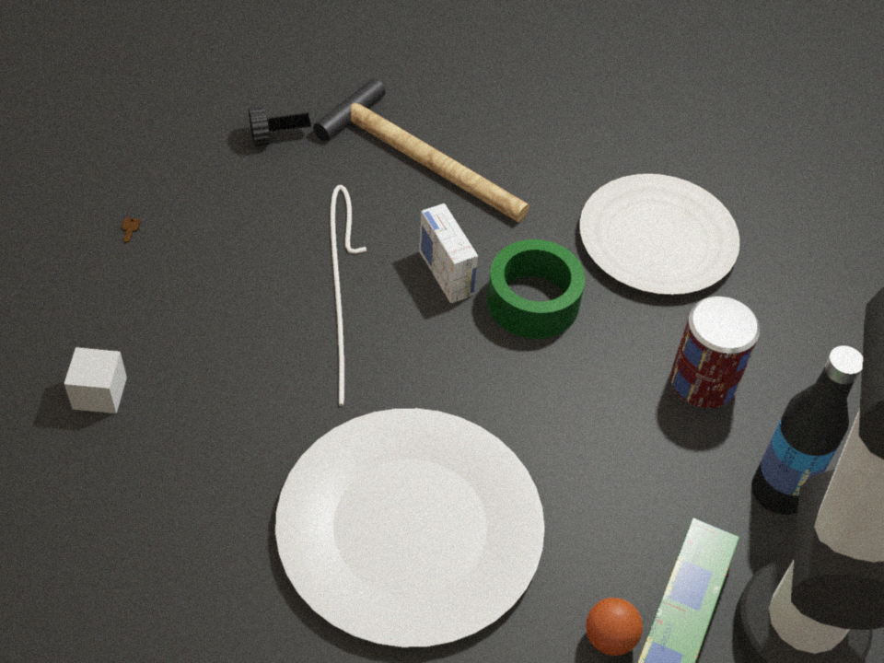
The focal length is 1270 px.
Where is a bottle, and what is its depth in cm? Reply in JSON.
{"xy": [807, 434], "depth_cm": 119.9}
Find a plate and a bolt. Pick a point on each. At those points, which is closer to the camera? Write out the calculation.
Plate: at (410, 528), depth ~ 127.5 cm
Bolt: at (273, 124), depth ~ 157.9 cm
Compare the depths: 127.5 < 157.9
Answer: plate
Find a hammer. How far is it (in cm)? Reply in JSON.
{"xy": [413, 148], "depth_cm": 157.3}
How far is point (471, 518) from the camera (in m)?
1.285
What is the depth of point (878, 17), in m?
1.808
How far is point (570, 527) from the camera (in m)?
1.289
